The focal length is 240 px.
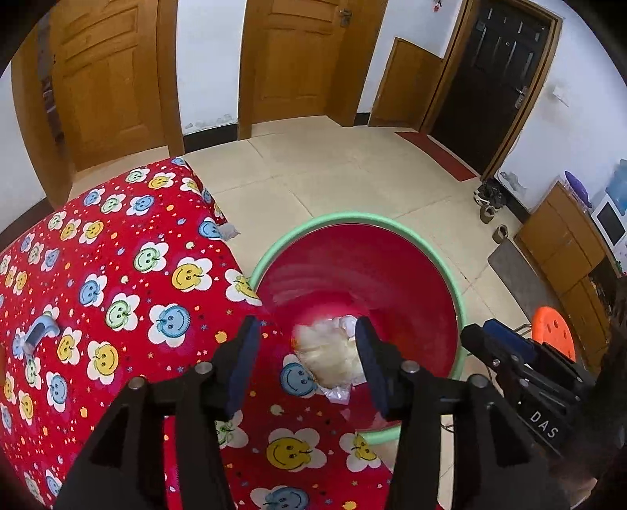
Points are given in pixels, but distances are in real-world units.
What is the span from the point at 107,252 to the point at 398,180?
149.1 cm

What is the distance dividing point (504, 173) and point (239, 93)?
2.129 meters

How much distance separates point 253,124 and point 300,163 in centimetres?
60.5

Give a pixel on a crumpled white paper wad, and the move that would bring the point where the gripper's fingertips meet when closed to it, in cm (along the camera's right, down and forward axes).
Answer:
(329, 353), offset (3.2, 12.2, 25.0)

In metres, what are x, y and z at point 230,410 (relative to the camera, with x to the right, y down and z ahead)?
(-0.025, 0.048, 0.062)

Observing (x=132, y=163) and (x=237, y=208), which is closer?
(x=237, y=208)

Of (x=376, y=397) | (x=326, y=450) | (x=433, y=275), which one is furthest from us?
(x=433, y=275)

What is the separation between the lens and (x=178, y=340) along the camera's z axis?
0.153 meters

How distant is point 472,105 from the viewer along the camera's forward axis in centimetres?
153.2

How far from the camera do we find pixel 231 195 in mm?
1054

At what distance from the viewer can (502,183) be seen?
1.522 meters

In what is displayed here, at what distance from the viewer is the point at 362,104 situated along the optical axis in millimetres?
1628

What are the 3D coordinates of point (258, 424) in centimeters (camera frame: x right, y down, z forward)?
(-3.5, 10.8, 12.9)

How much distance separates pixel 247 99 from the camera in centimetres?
116.9

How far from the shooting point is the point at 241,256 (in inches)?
33.96

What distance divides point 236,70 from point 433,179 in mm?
1456

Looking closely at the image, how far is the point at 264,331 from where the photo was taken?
6.69 inches

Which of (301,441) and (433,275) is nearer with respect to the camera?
(301,441)
